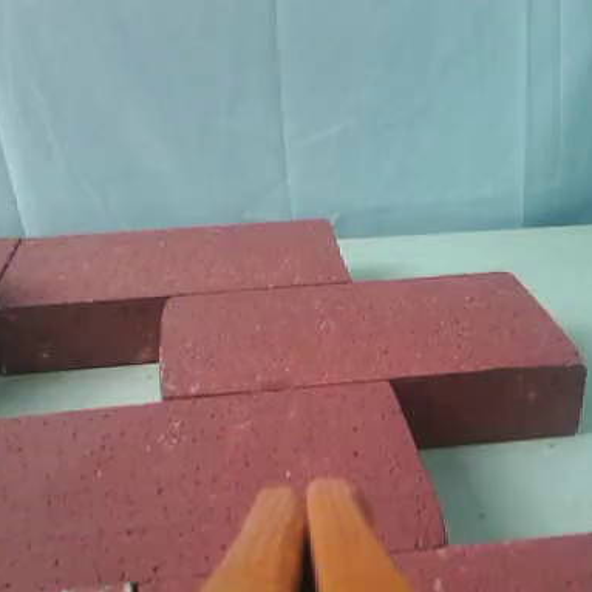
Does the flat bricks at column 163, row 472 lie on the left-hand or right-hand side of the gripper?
Left
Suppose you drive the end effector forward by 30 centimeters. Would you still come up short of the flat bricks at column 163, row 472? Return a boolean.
False
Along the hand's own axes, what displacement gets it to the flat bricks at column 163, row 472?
Left: 6.5 centimeters, down: 10.6 centimeters and forward: 20.2 centimeters
